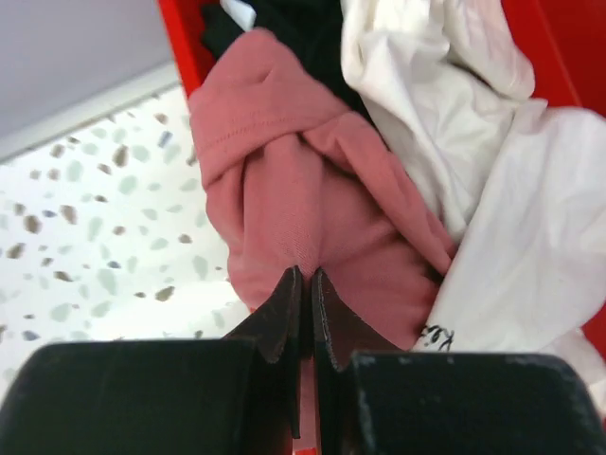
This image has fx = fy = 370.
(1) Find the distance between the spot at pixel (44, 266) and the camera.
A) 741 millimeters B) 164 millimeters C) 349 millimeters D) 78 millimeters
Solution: C
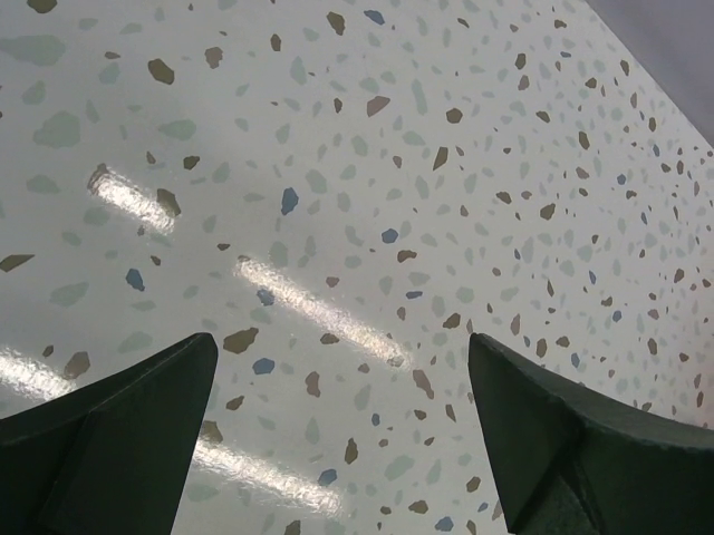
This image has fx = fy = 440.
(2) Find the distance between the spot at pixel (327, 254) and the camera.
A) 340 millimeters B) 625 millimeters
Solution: A
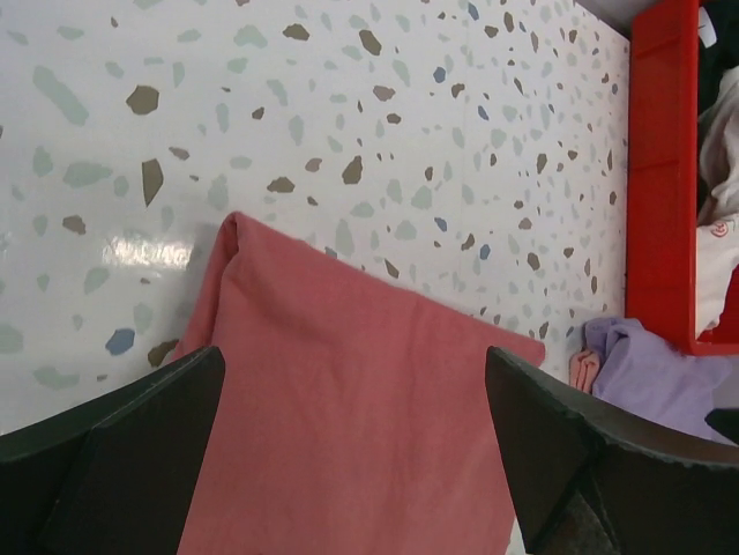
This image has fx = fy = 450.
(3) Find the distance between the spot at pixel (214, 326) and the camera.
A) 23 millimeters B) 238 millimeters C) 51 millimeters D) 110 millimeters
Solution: B
